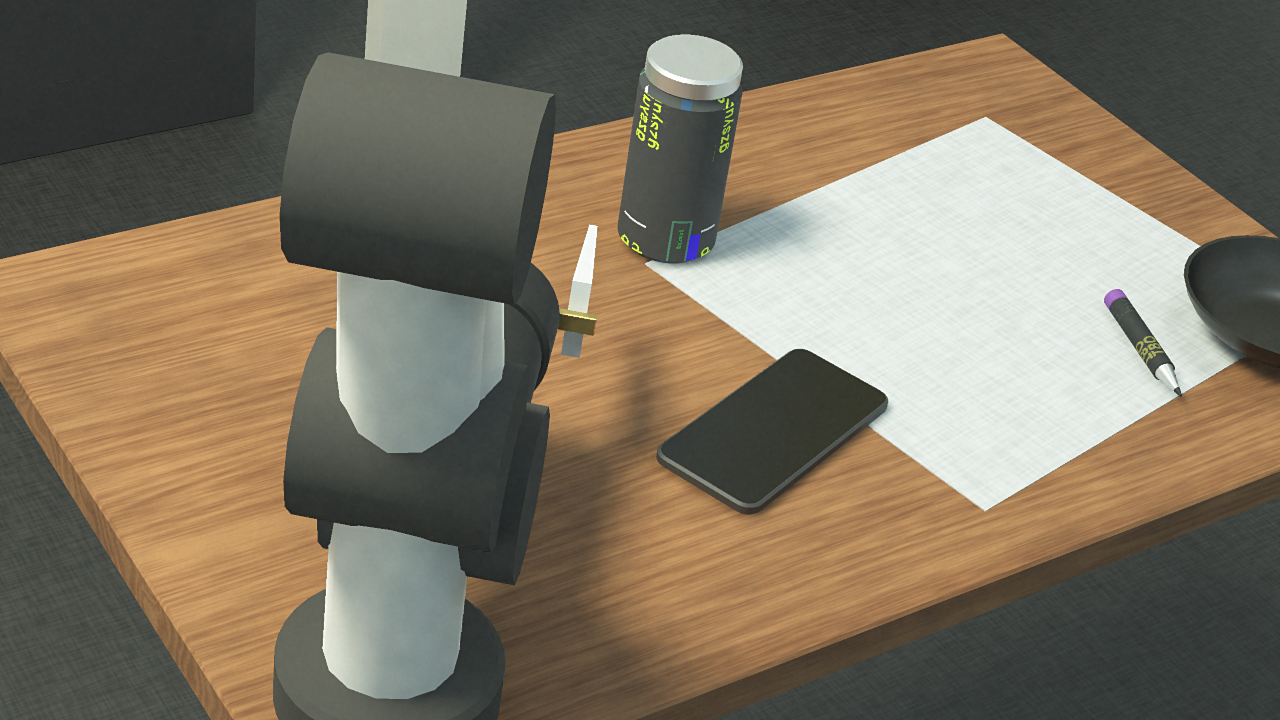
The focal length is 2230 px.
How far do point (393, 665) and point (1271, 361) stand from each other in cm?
66.3

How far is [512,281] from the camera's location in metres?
0.900

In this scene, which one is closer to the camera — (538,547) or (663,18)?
(538,547)

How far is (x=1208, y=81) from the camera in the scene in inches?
133.53

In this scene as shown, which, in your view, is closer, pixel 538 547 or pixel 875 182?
pixel 538 547

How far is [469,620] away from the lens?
115.1 centimetres

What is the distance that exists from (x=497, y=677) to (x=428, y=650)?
1.99 inches

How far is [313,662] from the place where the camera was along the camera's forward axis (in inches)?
43.84

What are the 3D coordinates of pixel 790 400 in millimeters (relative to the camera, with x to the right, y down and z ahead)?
(93, 25, 1376)

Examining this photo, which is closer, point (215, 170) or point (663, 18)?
point (215, 170)

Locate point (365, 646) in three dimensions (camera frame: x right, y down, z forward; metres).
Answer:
(-0.133, 0.139, 1.082)

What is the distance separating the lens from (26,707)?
210.1 cm

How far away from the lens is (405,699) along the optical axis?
1.102 metres

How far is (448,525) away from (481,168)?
20.2 centimetres

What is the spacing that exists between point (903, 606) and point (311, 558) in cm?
33.1

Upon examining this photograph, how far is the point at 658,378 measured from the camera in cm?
139.2

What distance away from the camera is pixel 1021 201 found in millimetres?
1612
